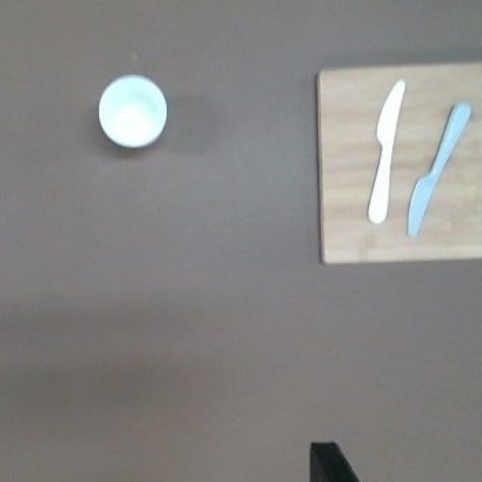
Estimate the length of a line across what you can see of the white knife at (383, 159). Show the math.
Physical size ≈ 16.8 cm
Endpoints: (375, 222), (394, 84)
Apparent size = sqrt((394 - 375)^2 + (222 - 84)^2) = 139 px
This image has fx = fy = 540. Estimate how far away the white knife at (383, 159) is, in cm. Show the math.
Distance = focal length * physical size / apparent size = 540 * 16.8 / 139 = 65.3 cm
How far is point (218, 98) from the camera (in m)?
0.666
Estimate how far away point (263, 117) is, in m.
0.666
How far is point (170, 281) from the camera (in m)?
0.684
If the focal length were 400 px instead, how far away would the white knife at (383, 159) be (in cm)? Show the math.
Distance = focal length * physical size / apparent size = 400 * 16.8 / 139 = 48.3 cm
